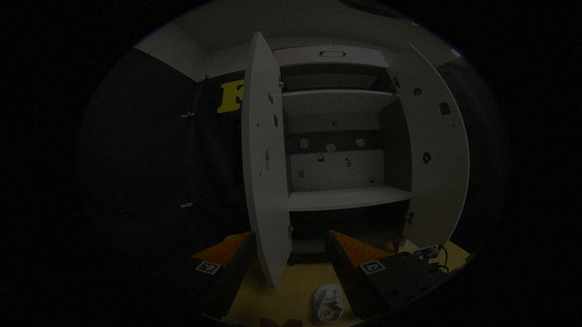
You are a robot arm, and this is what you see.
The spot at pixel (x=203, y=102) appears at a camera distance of 0.92 m.
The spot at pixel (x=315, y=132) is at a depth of 0.71 m.
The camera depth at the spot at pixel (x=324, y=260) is 0.49 m.
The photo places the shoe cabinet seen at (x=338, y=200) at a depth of 0.50 m.
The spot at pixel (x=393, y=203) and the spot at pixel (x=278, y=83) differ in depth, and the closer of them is the spot at pixel (x=278, y=83).
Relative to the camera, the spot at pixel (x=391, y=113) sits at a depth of 0.50 m.
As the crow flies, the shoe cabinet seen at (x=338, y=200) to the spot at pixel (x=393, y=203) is 0.30 m.
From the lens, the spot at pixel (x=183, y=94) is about 0.78 m away.
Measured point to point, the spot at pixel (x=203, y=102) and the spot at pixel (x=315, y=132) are 0.95 m apart.
